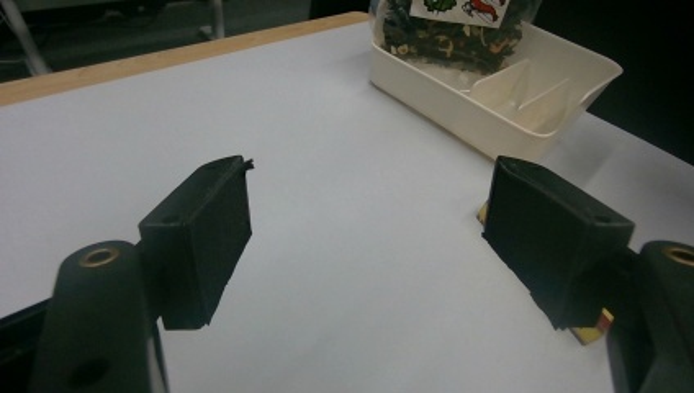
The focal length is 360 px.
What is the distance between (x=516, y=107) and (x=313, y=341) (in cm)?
37.6

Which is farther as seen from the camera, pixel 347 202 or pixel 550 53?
pixel 550 53

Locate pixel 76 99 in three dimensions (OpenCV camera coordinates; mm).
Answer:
(-255, -92, 332)

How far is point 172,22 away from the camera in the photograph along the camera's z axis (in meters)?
1.892

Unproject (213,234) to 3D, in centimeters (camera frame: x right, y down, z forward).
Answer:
(-3.1, 0.9, 8.3)

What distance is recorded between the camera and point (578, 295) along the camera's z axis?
0.080m

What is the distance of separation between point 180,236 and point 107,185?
24.7 cm

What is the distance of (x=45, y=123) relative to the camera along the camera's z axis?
0.303 meters

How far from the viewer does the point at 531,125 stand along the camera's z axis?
37.5 centimetres

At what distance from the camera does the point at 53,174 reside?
26.8 centimetres

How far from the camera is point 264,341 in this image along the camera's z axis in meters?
0.209

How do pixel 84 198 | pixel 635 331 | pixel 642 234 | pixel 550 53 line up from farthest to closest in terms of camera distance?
pixel 550 53 → pixel 642 234 → pixel 84 198 → pixel 635 331

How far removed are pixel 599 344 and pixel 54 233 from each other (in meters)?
0.378

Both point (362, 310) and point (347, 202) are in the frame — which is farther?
point (347, 202)

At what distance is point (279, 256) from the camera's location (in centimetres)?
25.1

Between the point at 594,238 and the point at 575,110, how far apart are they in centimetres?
30.0

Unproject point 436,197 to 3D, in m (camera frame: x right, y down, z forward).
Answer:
(0.080, 0.000, 0.319)

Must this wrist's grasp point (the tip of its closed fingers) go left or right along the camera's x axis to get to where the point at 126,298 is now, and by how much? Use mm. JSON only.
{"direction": "left", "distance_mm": 42}

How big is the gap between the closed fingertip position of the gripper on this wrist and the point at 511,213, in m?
0.043

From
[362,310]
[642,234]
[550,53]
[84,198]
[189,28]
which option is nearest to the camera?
[362,310]

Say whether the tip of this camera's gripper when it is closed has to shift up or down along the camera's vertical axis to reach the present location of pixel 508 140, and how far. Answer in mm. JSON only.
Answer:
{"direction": "up", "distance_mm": 49}

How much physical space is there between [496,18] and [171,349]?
419mm

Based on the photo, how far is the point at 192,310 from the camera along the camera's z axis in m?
0.078

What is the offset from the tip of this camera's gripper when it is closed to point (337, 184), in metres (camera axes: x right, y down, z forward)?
(-0.013, -0.006, 0.203)

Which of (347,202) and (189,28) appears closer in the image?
(347,202)

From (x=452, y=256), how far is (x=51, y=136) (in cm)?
34.2

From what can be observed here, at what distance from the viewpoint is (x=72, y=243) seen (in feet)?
0.761
